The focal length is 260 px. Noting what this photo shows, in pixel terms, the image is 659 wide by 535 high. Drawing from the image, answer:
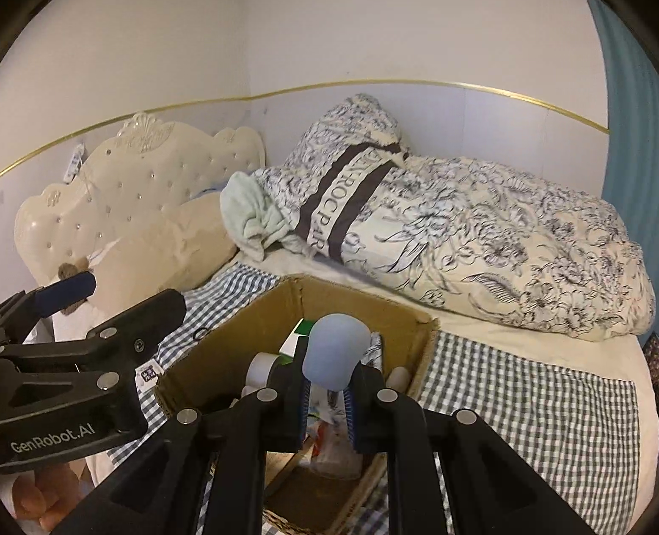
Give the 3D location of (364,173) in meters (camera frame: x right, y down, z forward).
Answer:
(0.081, -0.219, 0.579)

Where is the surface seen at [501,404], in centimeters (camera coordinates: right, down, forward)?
(28.3, 21.9, 31.4)

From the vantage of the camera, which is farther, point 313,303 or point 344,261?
point 344,261

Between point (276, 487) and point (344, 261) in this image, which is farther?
point (344, 261)

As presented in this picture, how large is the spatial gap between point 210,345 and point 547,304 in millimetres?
608

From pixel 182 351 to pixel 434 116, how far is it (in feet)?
4.19

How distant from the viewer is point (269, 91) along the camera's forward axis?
1.40m

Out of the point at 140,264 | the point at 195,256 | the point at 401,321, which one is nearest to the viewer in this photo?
the point at 401,321

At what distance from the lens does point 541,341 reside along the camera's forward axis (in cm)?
40.7

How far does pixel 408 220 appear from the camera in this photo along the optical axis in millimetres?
521

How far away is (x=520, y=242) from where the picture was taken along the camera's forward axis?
46.2 centimetres

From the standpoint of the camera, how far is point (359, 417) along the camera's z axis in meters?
0.07

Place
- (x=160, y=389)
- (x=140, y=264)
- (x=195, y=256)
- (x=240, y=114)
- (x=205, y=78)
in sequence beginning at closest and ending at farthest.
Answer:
(x=160, y=389), (x=140, y=264), (x=195, y=256), (x=205, y=78), (x=240, y=114)

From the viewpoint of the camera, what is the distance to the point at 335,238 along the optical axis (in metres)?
0.57

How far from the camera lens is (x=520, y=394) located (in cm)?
31.7

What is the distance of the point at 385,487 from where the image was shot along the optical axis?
23.2cm

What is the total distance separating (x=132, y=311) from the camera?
0.263ft

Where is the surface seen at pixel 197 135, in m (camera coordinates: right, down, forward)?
(-0.747, -0.764, 1.223)

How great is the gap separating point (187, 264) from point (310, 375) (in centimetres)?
61.3

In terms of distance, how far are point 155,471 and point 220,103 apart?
181.2 centimetres

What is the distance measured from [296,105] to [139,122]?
906mm

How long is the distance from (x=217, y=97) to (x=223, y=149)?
0.39 m

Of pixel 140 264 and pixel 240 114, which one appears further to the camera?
pixel 240 114
